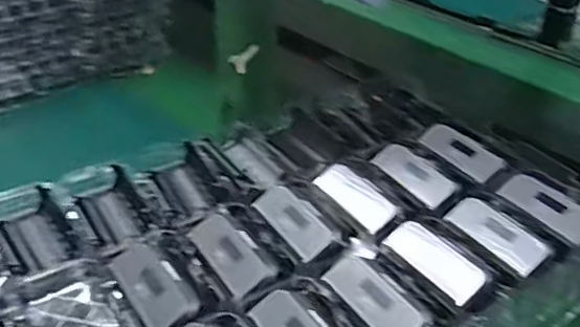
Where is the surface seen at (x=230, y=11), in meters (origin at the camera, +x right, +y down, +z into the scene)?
(-0.053, -0.137, 0.550)

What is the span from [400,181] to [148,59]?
53.8 centimetres

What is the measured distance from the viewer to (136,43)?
890 mm

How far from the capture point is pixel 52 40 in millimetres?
805

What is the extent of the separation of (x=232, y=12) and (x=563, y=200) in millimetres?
321

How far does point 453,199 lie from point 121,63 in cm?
58.3

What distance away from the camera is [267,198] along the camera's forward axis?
47.9cm

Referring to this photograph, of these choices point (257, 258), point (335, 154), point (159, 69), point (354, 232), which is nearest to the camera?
point (257, 258)

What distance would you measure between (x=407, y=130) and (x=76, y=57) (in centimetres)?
49.7

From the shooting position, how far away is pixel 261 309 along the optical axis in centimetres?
38.7

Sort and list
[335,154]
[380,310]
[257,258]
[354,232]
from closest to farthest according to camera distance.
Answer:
[380,310] < [257,258] < [354,232] < [335,154]

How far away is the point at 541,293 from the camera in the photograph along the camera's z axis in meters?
0.422

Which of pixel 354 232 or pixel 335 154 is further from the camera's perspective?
pixel 335 154

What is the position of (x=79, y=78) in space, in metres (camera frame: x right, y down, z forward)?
(-0.297, -0.120, 0.858)

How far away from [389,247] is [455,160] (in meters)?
0.130

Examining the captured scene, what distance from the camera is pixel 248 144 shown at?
1.840ft

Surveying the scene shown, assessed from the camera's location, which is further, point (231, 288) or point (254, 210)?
point (254, 210)

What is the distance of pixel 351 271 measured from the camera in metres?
0.407

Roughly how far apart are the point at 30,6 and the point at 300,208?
0.505m

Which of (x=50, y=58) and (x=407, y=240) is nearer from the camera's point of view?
(x=407, y=240)

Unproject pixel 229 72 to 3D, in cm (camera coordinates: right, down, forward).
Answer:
(-5.6, -8.5, 57.1)

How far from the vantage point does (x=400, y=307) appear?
0.376 metres

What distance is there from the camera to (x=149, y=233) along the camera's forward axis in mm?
456
